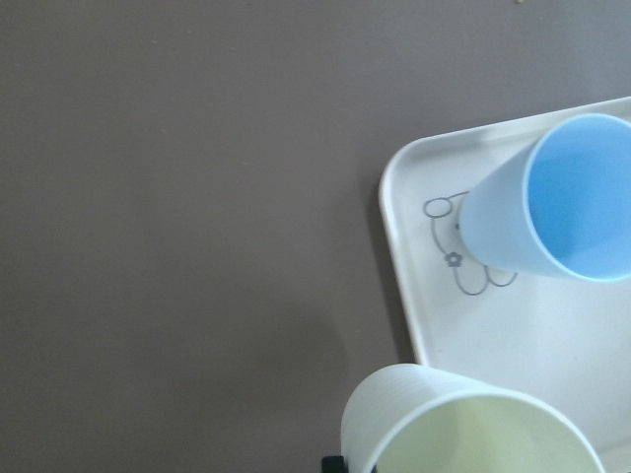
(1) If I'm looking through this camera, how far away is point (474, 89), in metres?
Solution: Estimated at 0.297m.
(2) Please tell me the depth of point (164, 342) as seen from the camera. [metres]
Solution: The camera is 0.250m from point (164, 342).
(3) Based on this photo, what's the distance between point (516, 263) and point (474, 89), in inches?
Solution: ~4.8in
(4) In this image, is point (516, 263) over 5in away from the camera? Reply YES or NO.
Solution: YES
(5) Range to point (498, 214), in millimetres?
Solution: About 236mm from the camera.
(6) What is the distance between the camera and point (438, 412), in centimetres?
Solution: That's 21.5cm.
